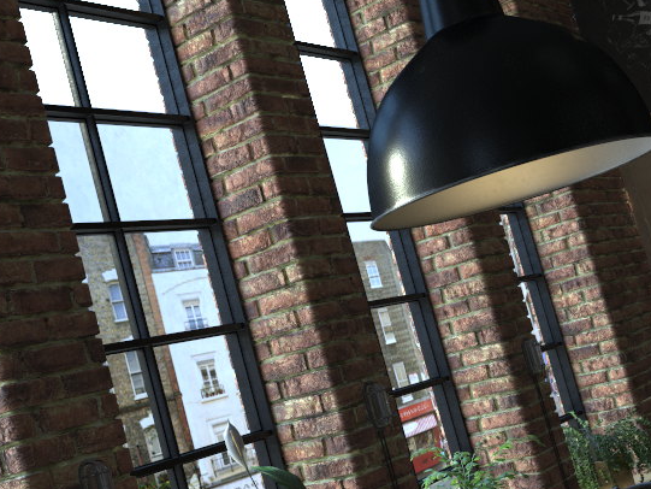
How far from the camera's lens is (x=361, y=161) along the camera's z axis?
430cm

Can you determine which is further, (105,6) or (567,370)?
(567,370)

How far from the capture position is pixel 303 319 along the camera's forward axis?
320cm

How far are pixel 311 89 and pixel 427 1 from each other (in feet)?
6.99

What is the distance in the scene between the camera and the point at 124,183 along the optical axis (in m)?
3.08

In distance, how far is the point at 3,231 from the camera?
7.46 feet

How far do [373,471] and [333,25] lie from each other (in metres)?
2.01

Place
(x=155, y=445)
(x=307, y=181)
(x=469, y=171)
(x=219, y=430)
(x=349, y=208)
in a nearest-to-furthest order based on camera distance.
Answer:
(x=469, y=171), (x=155, y=445), (x=219, y=430), (x=307, y=181), (x=349, y=208)

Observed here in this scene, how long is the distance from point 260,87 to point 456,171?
5.24ft

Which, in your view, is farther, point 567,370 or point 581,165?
point 567,370

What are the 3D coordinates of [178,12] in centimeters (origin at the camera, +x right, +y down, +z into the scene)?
(-47, -74, 340)

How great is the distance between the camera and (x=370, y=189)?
1984 mm

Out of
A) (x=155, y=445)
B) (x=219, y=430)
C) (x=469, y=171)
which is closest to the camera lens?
(x=469, y=171)

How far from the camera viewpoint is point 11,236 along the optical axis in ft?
7.46

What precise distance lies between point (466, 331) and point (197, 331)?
148 centimetres

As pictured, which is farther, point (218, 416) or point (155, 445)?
point (218, 416)

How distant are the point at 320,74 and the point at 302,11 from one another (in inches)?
10.3

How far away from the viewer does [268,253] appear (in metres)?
3.26

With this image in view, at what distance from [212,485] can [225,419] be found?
22cm

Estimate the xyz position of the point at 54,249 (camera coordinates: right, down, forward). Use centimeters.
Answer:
(-62, 1, 237)

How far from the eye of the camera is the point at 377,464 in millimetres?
3222

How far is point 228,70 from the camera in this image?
3.31m

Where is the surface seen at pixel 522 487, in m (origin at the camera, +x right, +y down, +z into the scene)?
(0.75, 0.93, 4.16)
